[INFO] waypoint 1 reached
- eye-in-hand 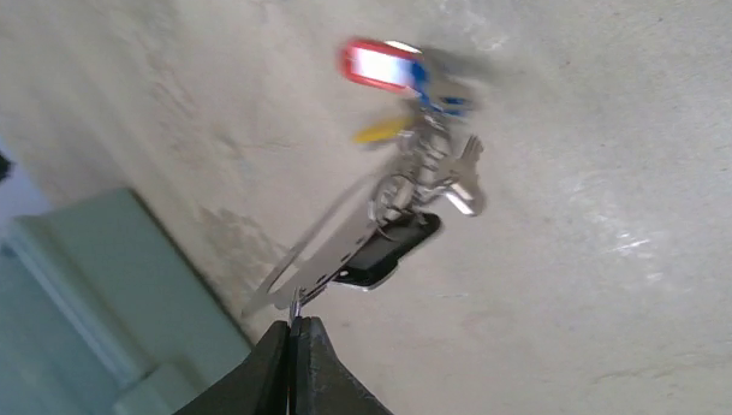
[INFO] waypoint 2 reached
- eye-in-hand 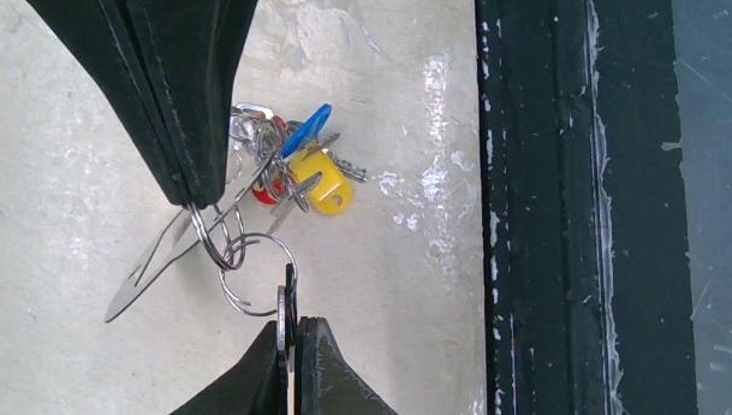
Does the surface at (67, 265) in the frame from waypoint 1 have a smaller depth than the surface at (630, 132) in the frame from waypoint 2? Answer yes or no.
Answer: no
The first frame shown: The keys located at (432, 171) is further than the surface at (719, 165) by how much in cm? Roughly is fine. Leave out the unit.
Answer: 7
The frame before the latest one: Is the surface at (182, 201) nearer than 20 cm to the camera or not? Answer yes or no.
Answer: no
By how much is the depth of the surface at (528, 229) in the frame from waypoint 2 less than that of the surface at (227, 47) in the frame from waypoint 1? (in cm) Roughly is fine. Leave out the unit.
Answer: 4
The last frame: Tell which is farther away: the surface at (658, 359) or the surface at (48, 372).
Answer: surface at (658, 359)
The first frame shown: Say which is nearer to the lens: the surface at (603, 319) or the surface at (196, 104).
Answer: surface at (603, 319)
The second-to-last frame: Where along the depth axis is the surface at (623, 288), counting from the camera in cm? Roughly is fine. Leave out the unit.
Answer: 27
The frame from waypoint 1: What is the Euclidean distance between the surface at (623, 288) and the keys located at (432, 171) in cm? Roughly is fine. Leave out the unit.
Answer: 11
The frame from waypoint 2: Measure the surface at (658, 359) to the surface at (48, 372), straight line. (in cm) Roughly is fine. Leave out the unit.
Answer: 32
